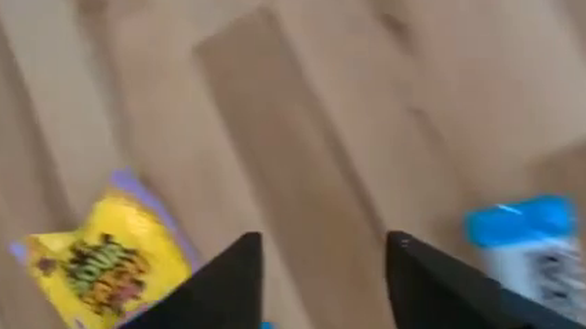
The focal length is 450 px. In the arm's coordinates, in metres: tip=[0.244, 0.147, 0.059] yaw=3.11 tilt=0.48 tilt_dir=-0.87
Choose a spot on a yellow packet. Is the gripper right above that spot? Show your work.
Yellow packet: pixel (109, 267)
Going straight down, the gripper lands at: (375, 220)
Error right in the picture ≈ -0.113 m
Error up in the picture ≈ -0.025 m
Picture right, in the arm's axes = (cos(yaw), sin(yaw)) = (cos(3.11), sin(3.11)) = (-1.000, 0.032)
Picture up, in the arm's axes = (-sin(yaw), cos(yaw)) = (-0.032, -1.000)
Move = error right × picture right + error up × picture up = -0.113 × (-1.000, 0.032) + (-0.025) × (-0.032, -1.000) = (0.114, 0.021) m
Goal = tip + move = (0.244, 0.147) + (0.114, 0.021) = (0.358, 0.168) m
Length of the move = √(0.114² + 0.021²) = 0.116 m
Lined up (within 0.02 m)? 0.116 ≥ 0.02, so no
